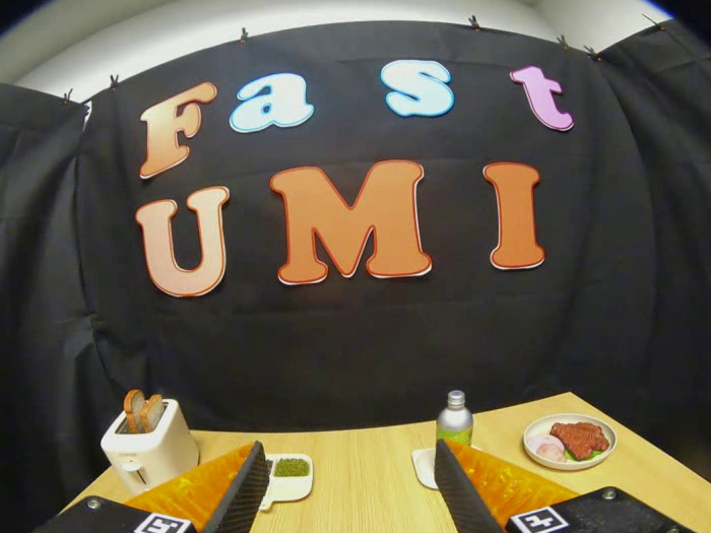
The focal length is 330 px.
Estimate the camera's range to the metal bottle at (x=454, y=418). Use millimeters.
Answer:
440
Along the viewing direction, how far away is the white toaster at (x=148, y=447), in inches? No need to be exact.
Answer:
14
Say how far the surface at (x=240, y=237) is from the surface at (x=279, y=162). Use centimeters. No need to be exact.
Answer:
24
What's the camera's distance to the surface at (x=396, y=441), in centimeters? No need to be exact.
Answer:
61
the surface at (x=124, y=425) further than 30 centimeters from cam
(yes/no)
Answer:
yes
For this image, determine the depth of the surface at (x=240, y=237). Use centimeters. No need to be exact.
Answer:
79
